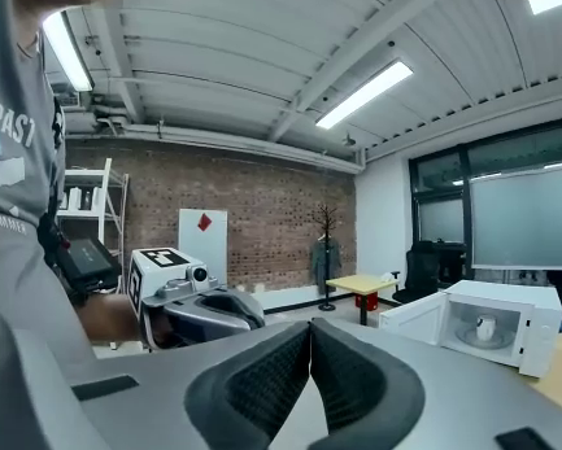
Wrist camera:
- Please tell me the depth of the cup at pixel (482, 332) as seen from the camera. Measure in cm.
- Close to 48.6 cm.
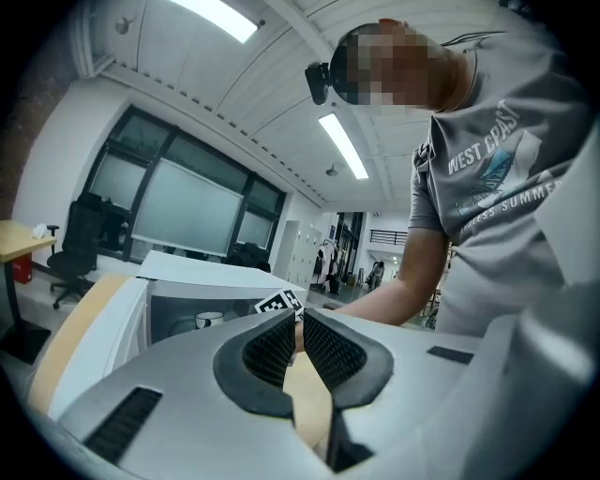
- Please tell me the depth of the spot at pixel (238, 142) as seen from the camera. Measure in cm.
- Close to 208.2 cm.
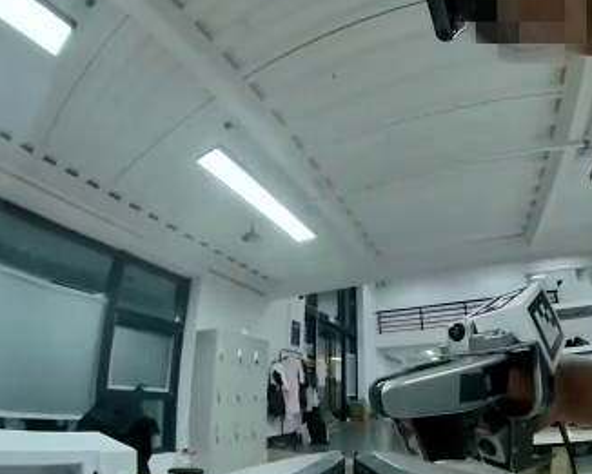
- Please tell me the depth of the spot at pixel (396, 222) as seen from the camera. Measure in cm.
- Close to 293.1 cm.
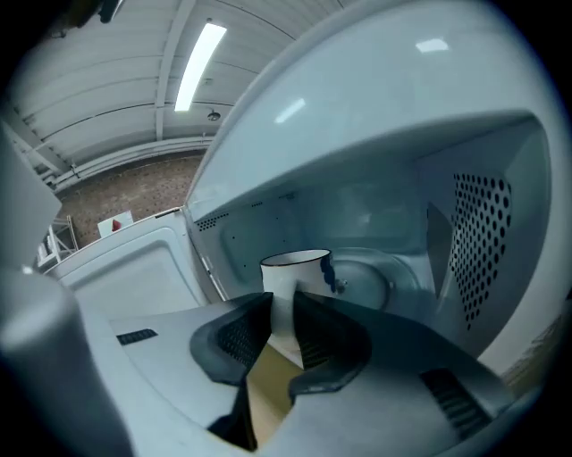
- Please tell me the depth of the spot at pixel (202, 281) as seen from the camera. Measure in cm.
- Close to 21.2 cm.
